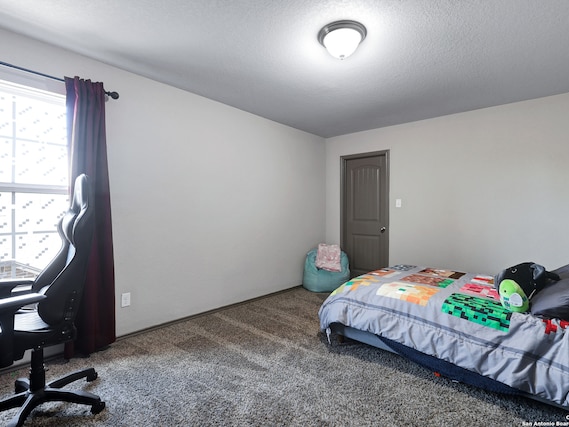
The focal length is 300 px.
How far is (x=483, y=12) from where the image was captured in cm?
186

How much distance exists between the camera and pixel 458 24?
1991mm

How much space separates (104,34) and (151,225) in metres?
1.59

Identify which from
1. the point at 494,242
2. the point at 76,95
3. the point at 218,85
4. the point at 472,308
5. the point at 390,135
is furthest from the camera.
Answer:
the point at 390,135

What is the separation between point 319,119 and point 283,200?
4.02 ft

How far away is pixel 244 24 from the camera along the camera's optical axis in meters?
2.01

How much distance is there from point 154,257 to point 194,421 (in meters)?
1.64

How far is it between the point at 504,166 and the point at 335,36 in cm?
272

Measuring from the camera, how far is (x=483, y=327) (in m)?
1.88

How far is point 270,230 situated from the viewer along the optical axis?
4.12 metres

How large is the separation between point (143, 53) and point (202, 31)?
634 millimetres

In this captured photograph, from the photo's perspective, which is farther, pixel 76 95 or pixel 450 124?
pixel 450 124

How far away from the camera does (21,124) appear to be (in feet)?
7.46

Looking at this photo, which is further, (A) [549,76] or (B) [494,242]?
(B) [494,242]

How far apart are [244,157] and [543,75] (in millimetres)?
3108

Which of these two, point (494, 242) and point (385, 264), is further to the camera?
point (385, 264)

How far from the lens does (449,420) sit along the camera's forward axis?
1.66 meters

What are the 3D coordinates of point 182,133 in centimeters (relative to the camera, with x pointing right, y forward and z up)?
(-107, 312, 84)

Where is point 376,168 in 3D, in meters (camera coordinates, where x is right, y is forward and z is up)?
(1.40, 4.50, 0.69)

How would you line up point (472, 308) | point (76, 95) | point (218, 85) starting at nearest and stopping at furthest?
point (472, 308) → point (76, 95) → point (218, 85)

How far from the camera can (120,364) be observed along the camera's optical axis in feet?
7.42

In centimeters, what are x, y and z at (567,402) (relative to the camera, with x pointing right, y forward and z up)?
(151, 157, -101)

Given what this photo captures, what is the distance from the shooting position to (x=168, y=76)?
9.16 feet
